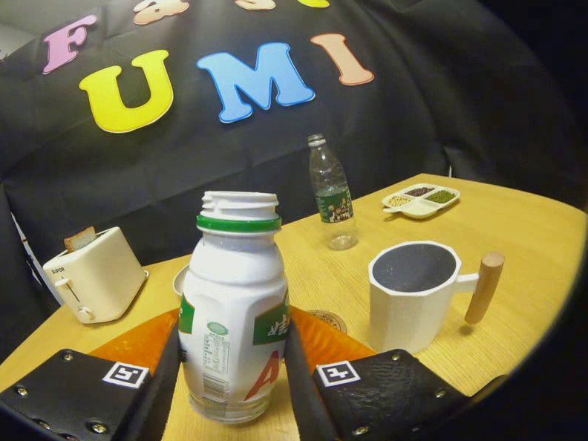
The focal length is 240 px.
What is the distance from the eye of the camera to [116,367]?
2.06 inches

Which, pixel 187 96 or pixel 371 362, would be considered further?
pixel 187 96

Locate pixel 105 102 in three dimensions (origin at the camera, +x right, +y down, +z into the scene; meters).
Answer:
(-0.574, -0.441, 0.510)

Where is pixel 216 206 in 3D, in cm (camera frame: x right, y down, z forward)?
(-2.9, -0.6, 8.8)

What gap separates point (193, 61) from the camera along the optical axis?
588 mm

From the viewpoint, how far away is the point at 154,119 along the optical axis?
59.0 centimetres

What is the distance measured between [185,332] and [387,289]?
0.119 meters

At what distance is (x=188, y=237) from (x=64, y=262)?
0.451 meters

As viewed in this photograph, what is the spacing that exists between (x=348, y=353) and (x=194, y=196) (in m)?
0.687

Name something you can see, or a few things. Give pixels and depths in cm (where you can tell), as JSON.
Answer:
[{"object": "cup", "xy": [416, 296], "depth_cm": 13.5}, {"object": "water bottle", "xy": [332, 191]}, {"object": "dish", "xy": [421, 201], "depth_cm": 48.1}, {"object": "toaster", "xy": [96, 273], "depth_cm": 28.1}, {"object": "coaster", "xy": [331, 321]}, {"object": "table", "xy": [520, 232]}]

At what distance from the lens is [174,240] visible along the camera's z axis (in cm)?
68.0

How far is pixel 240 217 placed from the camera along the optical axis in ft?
0.289

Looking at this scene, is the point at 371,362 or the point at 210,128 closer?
the point at 371,362

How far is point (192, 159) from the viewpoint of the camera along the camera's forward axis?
65.7 centimetres

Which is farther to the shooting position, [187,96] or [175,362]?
[187,96]

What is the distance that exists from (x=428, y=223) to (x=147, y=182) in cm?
72.7

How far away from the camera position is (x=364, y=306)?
0.792ft

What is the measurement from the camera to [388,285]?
184 mm
